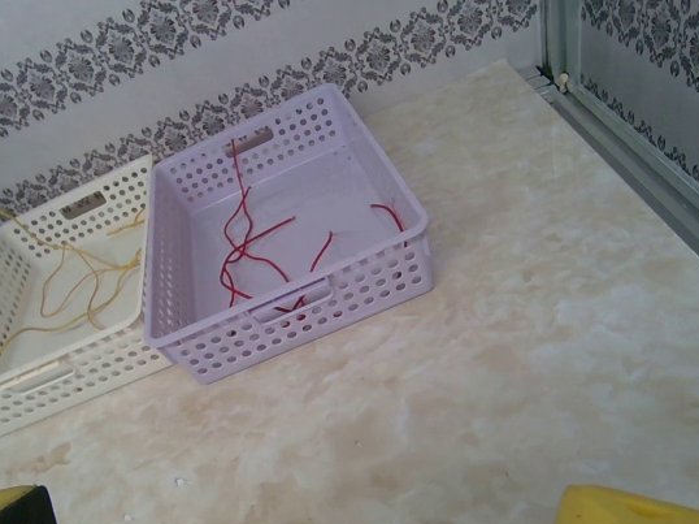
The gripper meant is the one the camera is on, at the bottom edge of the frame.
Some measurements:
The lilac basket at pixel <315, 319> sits 36 centimeters from the gripper's fingertips.
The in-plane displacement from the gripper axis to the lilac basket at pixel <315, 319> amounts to 1 centimeter to the right and 12 centimeters down.
